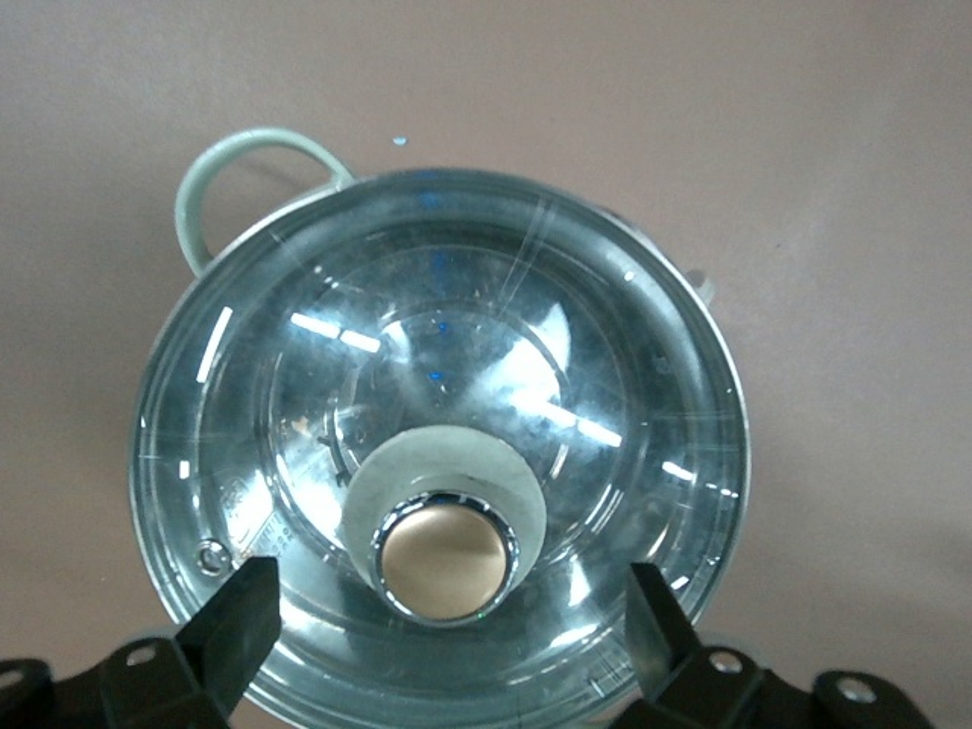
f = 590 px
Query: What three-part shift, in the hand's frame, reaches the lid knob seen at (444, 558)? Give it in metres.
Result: left: 0.003, up: 0.007, forward: 0.007
